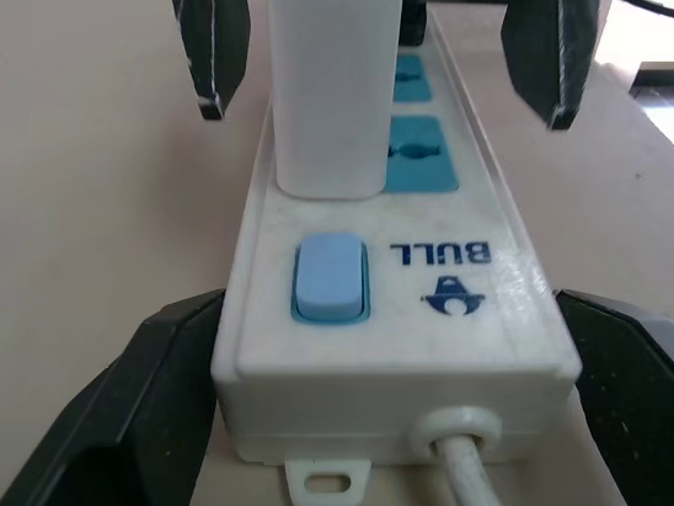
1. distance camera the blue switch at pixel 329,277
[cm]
roughly 8.5 cm
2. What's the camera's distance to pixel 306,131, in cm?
roughly 9.9 cm
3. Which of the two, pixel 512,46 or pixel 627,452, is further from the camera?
pixel 512,46
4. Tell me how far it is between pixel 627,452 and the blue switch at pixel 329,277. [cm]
roughly 5.5 cm
